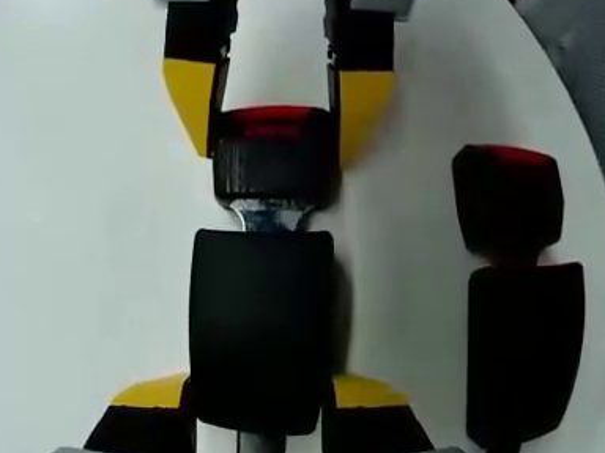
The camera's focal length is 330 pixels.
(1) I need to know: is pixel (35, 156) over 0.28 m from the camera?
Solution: Nope.
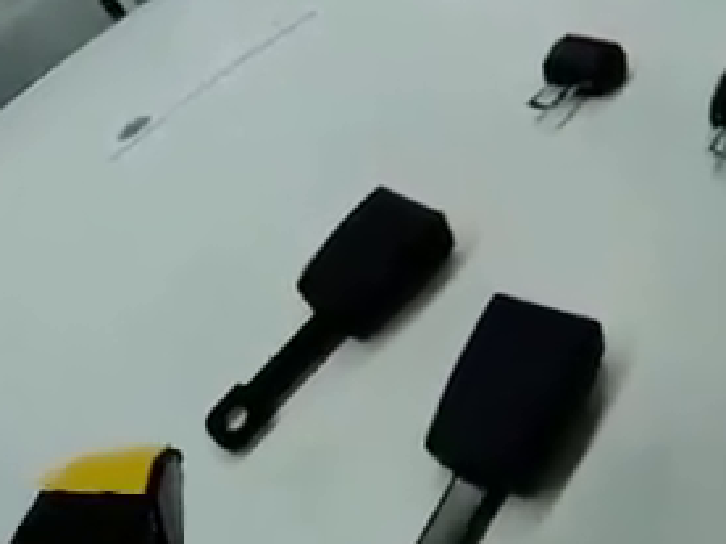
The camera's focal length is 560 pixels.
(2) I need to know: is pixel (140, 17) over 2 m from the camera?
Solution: Nope.
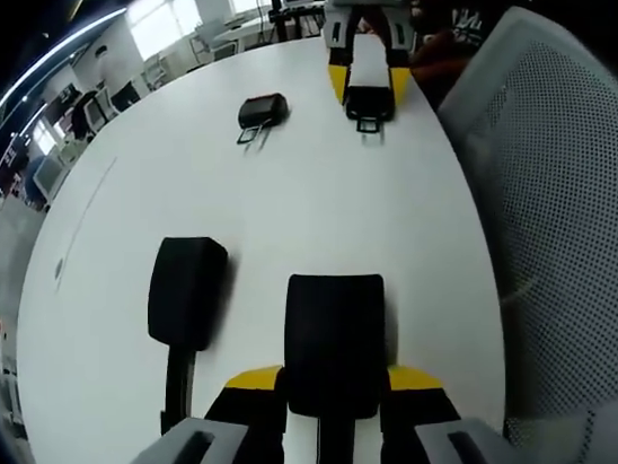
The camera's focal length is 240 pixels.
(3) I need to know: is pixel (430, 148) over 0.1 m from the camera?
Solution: Yep.
